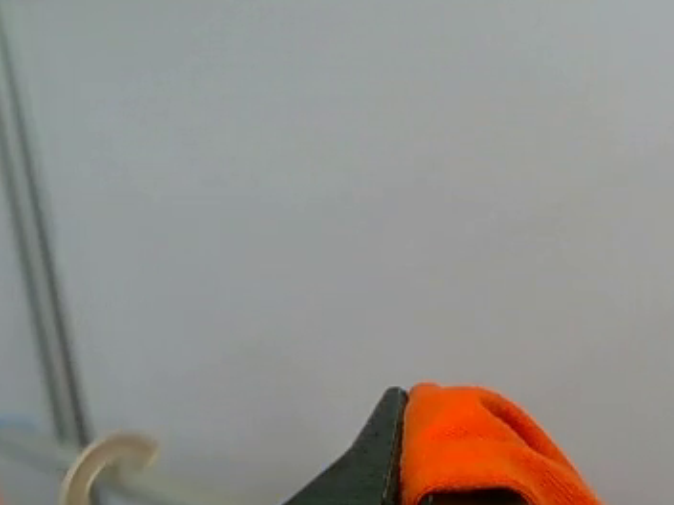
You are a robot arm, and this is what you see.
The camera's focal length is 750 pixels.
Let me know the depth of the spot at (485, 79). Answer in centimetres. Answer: 53.2 cm
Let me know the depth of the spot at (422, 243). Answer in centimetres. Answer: 59.1 cm
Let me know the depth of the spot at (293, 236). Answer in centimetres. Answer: 66.0 cm
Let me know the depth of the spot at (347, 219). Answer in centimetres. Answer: 62.5 cm
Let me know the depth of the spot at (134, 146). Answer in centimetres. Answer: 74.3 cm
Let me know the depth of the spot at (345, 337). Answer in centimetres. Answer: 65.1 cm
